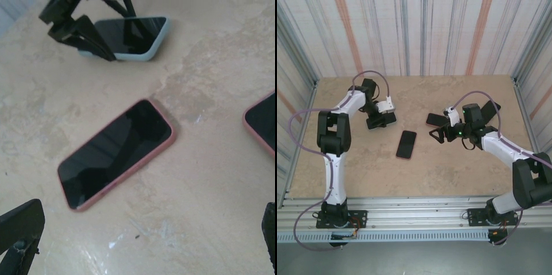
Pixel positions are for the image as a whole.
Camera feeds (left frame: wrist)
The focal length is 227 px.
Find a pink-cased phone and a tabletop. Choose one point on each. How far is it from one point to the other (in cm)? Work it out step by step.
Pink-cased phone: pixel (115, 156), depth ≈ 26.1 cm
Tabletop: pixel (216, 64), depth ≈ 27.6 cm
Gap in the image plane ≈ 16.4 cm
Depth gap = 27.6 - 26.1 = 1.5 cm
Straight-line distance = √(gap in the image plane² + depth gap²) = √(16.4² + 1.5²) = 16.5 cm
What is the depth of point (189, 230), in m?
0.21
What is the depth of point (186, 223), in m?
0.21
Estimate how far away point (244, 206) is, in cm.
19.9
